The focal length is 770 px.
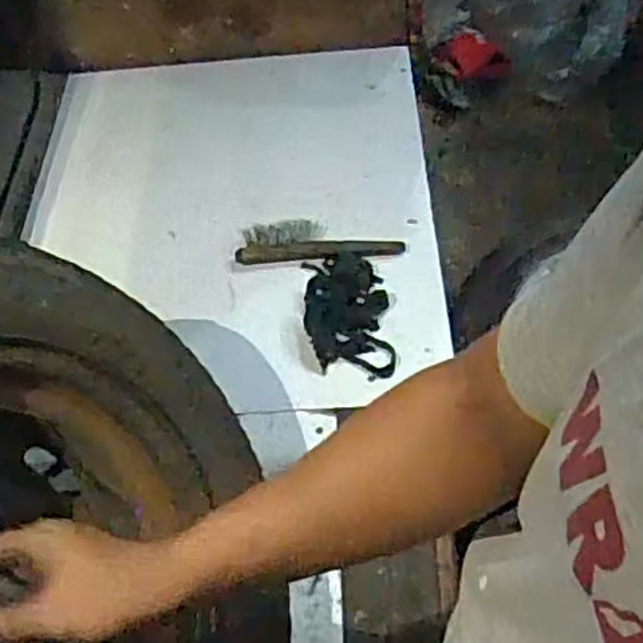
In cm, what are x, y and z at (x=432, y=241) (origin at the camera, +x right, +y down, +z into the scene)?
(13.9, -10.2, 97.0)

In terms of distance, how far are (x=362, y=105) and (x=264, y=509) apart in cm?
78.9

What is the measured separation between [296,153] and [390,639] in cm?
65.4

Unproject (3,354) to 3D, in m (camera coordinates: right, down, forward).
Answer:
(-0.232, 0.023, 0.566)

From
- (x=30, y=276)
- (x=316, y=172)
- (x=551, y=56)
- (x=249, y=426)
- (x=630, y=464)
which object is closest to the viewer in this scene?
(x=630, y=464)

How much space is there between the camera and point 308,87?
1.123m

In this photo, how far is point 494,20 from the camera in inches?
70.91

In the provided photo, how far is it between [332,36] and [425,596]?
1.390 metres

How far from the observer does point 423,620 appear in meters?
0.730

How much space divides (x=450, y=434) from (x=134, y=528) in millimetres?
321

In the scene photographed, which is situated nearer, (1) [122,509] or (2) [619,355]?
(2) [619,355]

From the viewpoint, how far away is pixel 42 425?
60.4cm

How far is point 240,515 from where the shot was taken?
45.7 cm

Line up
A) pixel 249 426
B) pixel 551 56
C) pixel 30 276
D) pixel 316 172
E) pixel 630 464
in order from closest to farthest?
pixel 630 464 → pixel 30 276 → pixel 249 426 → pixel 316 172 → pixel 551 56

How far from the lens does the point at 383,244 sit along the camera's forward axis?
0.954m

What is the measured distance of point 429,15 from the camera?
5.826 feet

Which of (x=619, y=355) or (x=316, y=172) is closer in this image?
(x=619, y=355)

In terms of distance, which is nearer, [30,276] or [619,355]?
[619,355]

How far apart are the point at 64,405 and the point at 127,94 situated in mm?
646

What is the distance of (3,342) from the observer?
0.564 metres

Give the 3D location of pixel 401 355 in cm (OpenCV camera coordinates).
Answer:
(8.9, 3.7, 88.3)

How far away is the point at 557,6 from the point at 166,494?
1.586 meters

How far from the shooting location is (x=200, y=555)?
44.8 cm
